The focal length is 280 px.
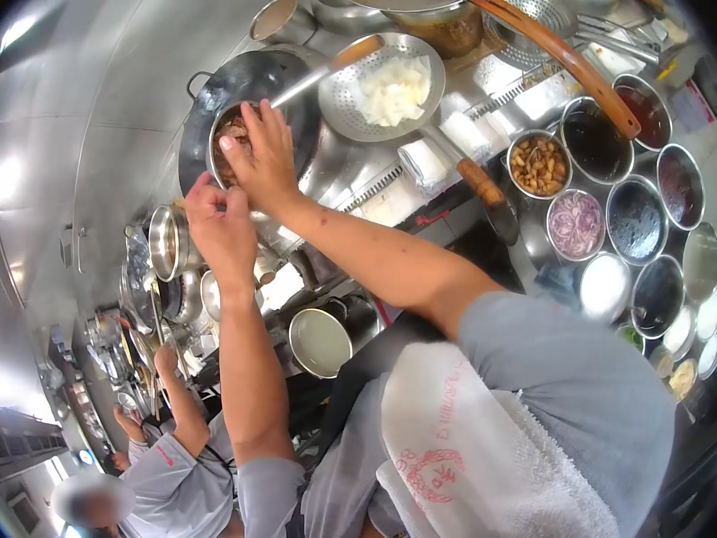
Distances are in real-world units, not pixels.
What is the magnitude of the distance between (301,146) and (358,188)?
17.4 cm

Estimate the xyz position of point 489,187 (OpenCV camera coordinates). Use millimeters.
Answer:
(191, -119, 357)

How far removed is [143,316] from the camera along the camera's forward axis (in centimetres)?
102.9

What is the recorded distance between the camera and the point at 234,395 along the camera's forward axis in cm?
28.5

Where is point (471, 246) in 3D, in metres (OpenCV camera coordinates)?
(0.571, -0.116, 1.306)

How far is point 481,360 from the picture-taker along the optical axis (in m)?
0.187

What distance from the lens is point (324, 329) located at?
36.75 inches

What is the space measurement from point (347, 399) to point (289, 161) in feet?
1.009

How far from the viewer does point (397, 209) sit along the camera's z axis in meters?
0.566

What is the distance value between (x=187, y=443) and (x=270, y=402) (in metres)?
0.523

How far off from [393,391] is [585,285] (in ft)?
1.346

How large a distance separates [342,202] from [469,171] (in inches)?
14.62

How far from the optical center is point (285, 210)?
31.6 cm

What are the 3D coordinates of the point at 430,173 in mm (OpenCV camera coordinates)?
(124, -164, 446)

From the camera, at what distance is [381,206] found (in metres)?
0.575

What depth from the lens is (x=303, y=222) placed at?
1.044 ft

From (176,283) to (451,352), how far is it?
107.3 cm

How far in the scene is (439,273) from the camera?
0.934 feet
